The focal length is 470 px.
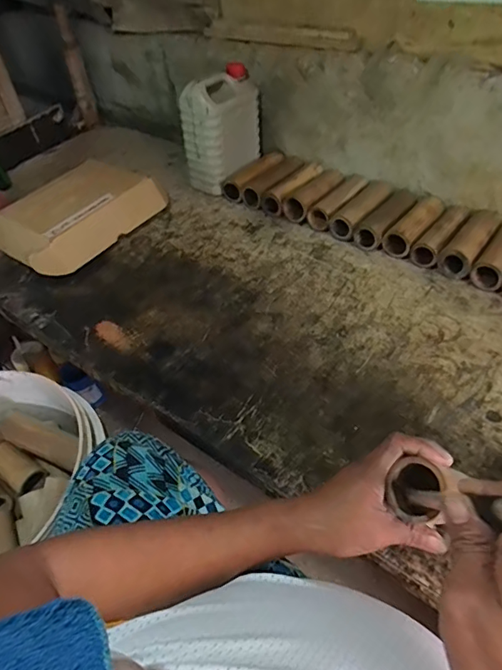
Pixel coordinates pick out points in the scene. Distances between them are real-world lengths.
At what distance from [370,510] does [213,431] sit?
0.944 feet

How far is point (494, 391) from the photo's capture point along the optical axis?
2.155 feet

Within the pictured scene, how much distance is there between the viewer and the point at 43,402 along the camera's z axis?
2.823ft

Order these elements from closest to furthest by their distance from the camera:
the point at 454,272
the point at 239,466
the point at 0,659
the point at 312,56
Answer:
1. the point at 0,659
2. the point at 239,466
3. the point at 454,272
4. the point at 312,56

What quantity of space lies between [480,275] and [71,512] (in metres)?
0.736

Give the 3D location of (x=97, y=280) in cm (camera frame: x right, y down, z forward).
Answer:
(-29.8, -10.5, 90.6)

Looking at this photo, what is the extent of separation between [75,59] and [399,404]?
125.4cm

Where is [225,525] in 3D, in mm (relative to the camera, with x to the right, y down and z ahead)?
(-22, 166, 408)

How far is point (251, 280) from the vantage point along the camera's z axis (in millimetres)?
868

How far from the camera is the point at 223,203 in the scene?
1063 millimetres

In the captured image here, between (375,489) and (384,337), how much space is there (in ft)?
1.218

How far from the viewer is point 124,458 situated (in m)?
0.583

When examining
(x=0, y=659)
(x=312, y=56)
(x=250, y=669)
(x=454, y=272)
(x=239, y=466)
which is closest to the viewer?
(x=0, y=659)

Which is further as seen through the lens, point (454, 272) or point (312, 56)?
point (312, 56)

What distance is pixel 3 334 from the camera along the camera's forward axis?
4.302 feet

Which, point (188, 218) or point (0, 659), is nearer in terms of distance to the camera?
point (0, 659)

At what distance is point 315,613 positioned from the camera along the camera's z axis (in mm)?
339

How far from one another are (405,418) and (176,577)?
379 millimetres

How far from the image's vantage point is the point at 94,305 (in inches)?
33.78

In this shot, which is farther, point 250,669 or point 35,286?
point 35,286

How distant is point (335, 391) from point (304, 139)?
65.7 cm

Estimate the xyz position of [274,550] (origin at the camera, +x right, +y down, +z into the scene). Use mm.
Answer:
(20, 187, 404)

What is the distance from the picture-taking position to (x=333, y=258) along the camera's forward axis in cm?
90.0
